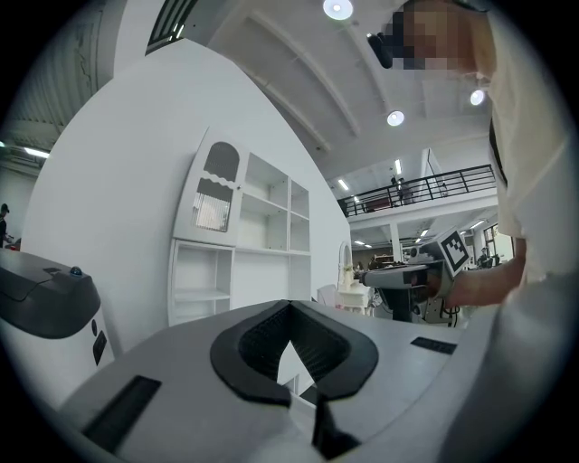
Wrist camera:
Depth comparison between the spot at (324, 323) and the spot at (260, 194): which is farther? Return JSON.
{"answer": "spot at (260, 194)"}
what depth is the spot at (387, 176) at
Give it in centimetres. Return JSON.
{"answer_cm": 502.8}
I'm trying to tell which is farther from the camera, the spot at (381, 213) or the spot at (259, 213). Return JSON.
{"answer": "spot at (381, 213)"}
i need the depth for the spot at (392, 231)
Give it in centimetres. Return JSON.
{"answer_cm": 367.9}
